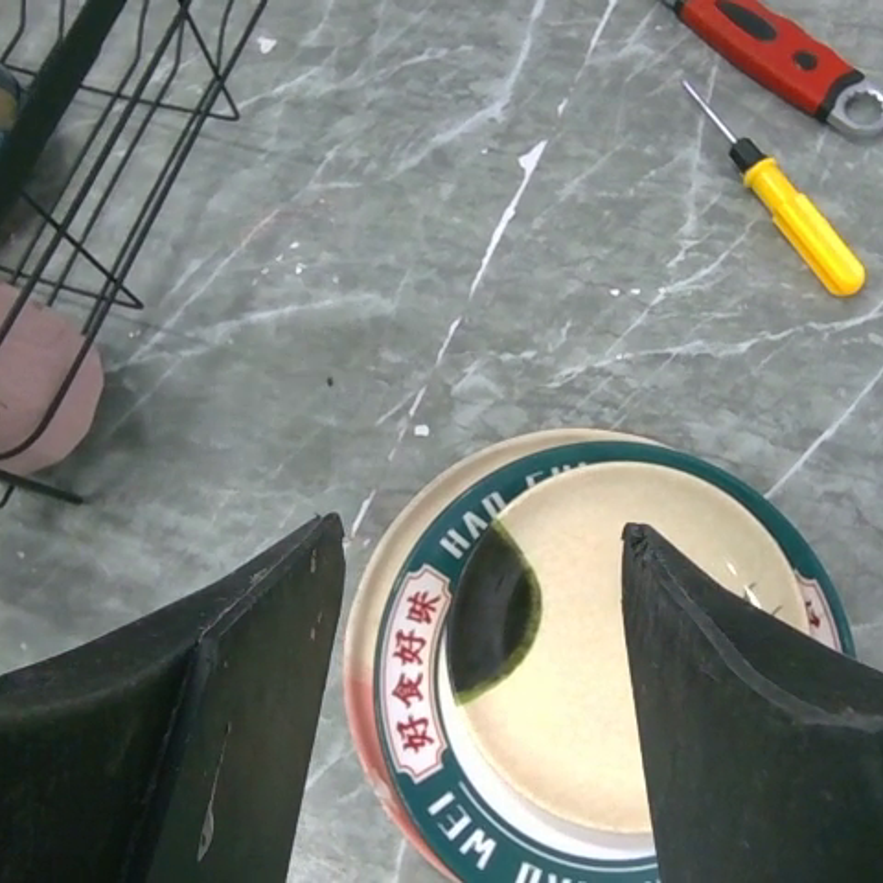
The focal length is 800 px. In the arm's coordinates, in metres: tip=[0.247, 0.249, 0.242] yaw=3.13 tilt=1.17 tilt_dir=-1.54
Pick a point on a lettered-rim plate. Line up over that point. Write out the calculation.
Lettered-rim plate: at (495, 841)
Spot straight below the gripper: (542, 622)
Error right in the image: about -0.019 m
Error up in the image: about -0.088 m
Image right, in the arm's axes = (cos(yaw), sin(yaw)) = (cos(3.13), sin(3.13)) = (-1.000, 0.012)
Image up, in the arm's axes = (-sin(yaw), cos(yaw)) = (-0.012, -1.000)
Move = error right * image right + error up * image up = -0.019 * (-1.000, 0.012) + (-0.088) * (-0.012, -1.000) = (0.020, 0.088) m
New position = tip + move = (0.247, 0.249) + (0.020, 0.088) = (0.267, 0.337) m
Length of the move = sqrt(0.020^2 + 0.088^2) = 0.090 m
Lined up before the move (within 0.02 m)? 0.090 >= 0.02, so no
